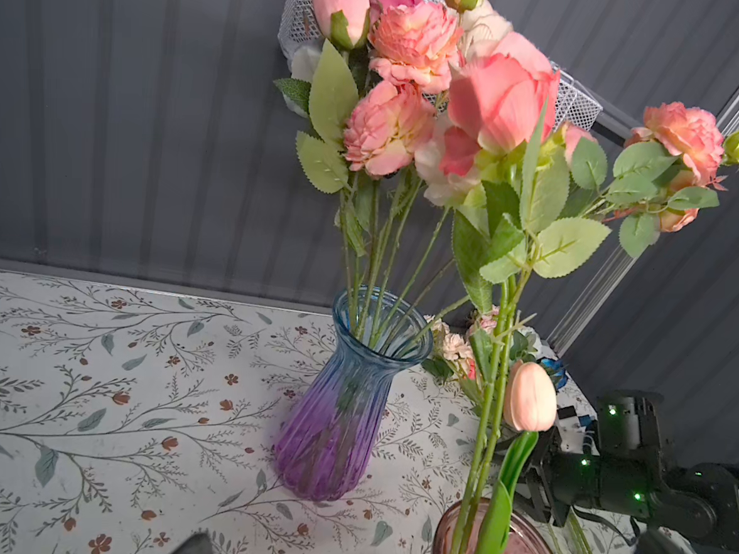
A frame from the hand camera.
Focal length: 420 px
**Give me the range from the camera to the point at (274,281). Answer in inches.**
28.9in or so.

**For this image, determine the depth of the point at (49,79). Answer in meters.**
0.521m from the camera.

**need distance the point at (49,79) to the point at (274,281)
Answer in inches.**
My estimate is 13.7in.

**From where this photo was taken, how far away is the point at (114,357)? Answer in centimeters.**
About 53.0cm from the camera.

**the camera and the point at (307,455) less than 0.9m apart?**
Yes

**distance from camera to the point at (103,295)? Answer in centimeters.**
Roughly 59.8cm.

